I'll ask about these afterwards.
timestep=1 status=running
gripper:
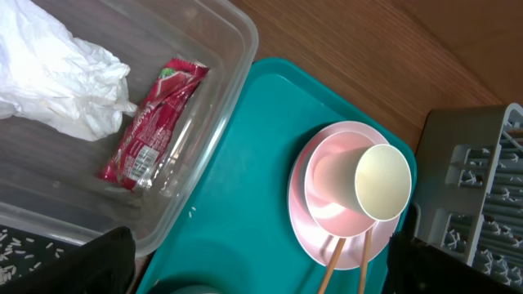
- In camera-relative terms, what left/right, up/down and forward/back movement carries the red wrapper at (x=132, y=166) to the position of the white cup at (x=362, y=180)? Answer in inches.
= right: 8.4, down: 0.6 and forward: 0.5
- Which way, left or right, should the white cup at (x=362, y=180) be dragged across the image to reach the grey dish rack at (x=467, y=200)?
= right
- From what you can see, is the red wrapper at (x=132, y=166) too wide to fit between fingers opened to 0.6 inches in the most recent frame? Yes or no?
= Yes.
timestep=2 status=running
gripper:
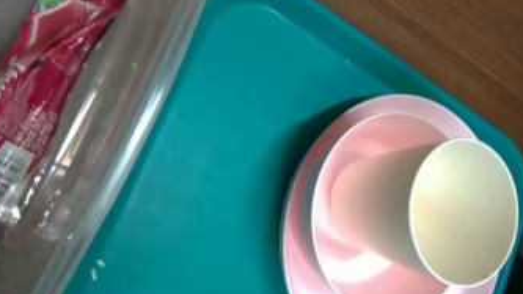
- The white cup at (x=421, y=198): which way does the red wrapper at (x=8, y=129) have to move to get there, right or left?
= right
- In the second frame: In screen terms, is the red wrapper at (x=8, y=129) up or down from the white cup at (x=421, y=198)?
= up
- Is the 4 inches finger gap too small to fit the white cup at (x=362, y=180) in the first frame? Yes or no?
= No.
